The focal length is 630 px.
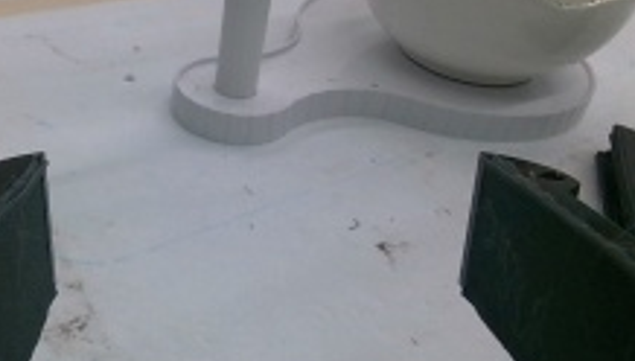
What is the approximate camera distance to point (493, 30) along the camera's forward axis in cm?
30.6

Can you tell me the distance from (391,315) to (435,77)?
0.16m

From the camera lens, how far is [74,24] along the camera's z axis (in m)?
0.35

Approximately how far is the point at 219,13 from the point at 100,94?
128 mm

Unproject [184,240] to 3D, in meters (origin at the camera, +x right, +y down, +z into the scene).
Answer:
(-0.049, 0.022, 0.229)

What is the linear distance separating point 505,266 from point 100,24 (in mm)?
314

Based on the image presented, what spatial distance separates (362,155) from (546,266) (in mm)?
206

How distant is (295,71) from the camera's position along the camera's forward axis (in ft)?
1.07

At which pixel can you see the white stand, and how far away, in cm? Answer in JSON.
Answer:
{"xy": [380, 80], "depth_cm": 33.2}

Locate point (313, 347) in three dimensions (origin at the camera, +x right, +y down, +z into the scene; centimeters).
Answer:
(-0.2, 5.3, 20.3)

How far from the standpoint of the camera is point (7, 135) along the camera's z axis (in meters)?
0.26

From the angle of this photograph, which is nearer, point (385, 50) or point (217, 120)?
point (217, 120)

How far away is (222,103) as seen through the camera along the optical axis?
11.22 inches

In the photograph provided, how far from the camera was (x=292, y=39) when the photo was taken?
13.87 inches

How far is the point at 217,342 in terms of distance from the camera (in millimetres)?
196

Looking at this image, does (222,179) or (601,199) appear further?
(601,199)

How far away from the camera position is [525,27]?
11.91 inches

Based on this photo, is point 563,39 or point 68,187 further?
point 563,39
